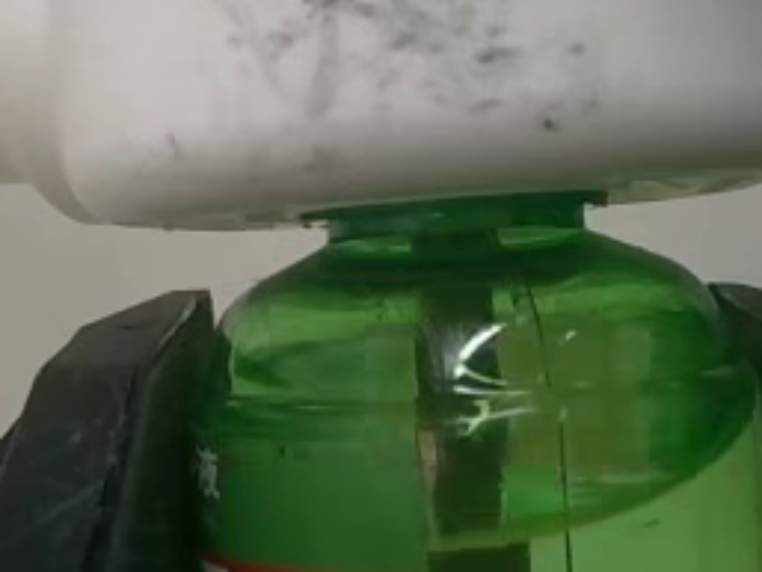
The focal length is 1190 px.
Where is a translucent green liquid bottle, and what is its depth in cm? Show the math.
Pixel: (487, 511)
Endpoints: (205, 525), (761, 490)
Size in pixels = √((761 − 205)² + (525 − 490)²) = 557 px
Real size ≈ 3.7 cm
Depth = focal length × real size ÷ size in pixels = 1190 × 3.7 ÷ 557 = 7.9 cm
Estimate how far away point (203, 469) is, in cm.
7.9
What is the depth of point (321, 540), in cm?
7.4
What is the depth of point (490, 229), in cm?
7.7
